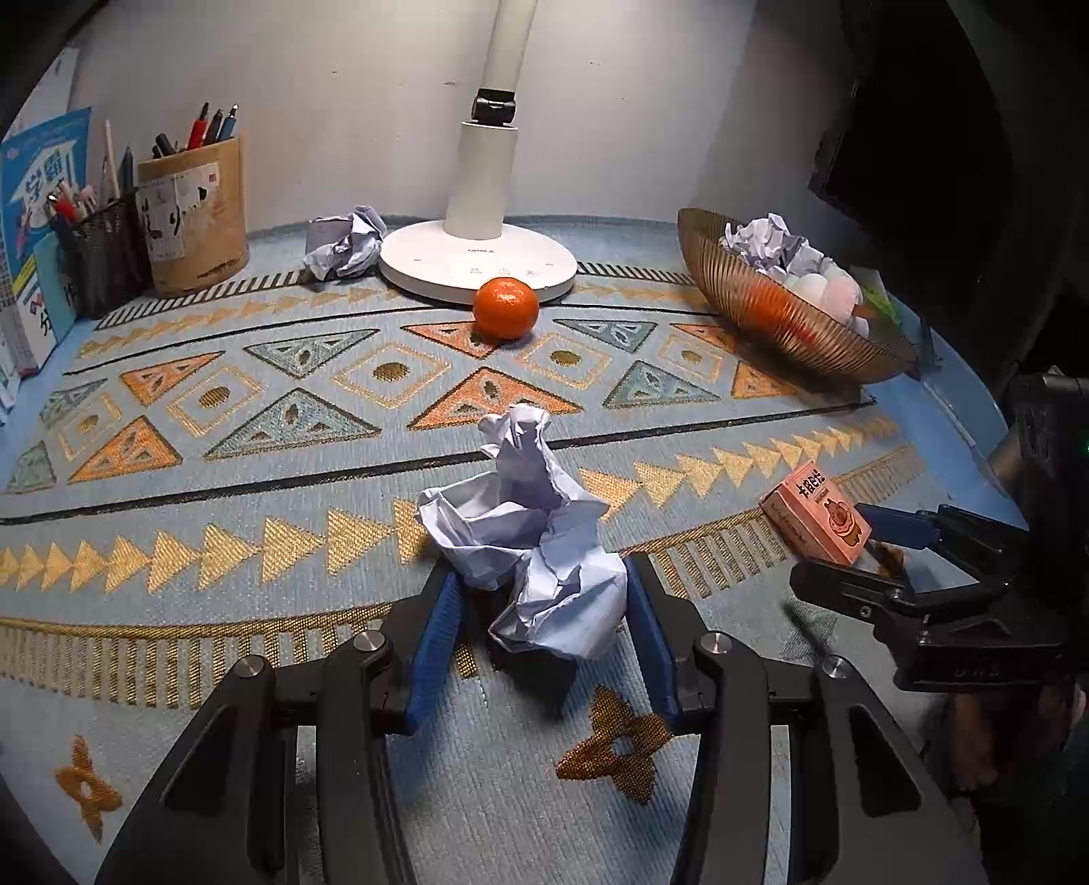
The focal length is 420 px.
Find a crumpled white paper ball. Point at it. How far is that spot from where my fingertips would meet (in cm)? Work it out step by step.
Where the fingertips would meet: at (538, 563), depth ~ 13.1 cm
Crumpled white paper ball: at (538, 538), depth ~ 11.3 cm
Ahead = object depth - fingertip depth = 11.3 - 13.1 = -1.8 cm
Right of the fingertips ~ 0.0 cm
Down from the fingertips ~ -1.2 cm
Total distance = sqrt(ahead**2 + right**2 + down**2) = sqrt((-1.8)**2 + 0.0**2 + (-1.2)**2) = 2.2 cm
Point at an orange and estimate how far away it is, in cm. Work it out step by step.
Pixel: (506, 307)
Edges: (472, 313), (539, 309)
Span in pixels = sqrt((539 - 472)**2 + (313 - 309)**2) = 67 px
Actual span ~ 3.9 cm
Distance from the camera = focal length * actual span / span in pixels = 420 * 3.9 / 67 = 24.4 cm
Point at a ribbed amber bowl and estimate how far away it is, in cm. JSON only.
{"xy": [770, 307], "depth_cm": 25.2}
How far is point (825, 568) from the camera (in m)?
0.13
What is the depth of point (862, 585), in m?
0.12
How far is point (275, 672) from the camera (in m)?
0.07
